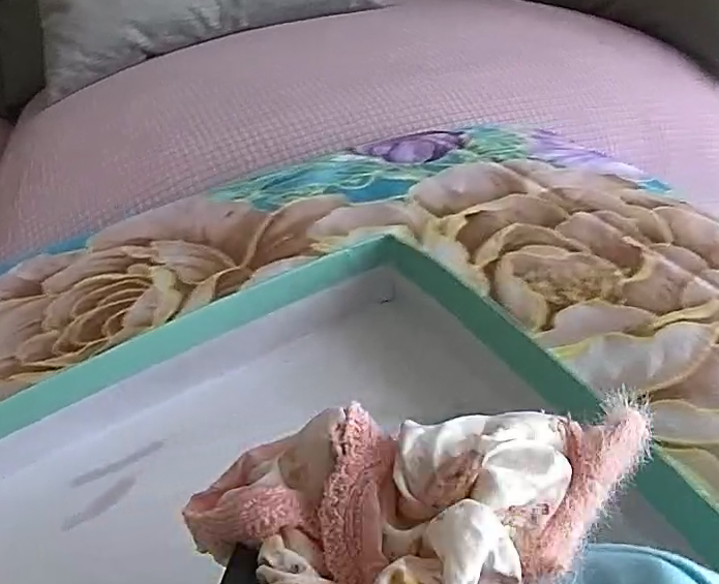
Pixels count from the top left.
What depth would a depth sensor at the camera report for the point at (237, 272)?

30.0 centimetres.

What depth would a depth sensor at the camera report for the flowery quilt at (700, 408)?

18.8 centimetres.

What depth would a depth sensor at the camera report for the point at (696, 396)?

19.3 centimetres.

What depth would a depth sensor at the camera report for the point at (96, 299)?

29.8 centimetres.

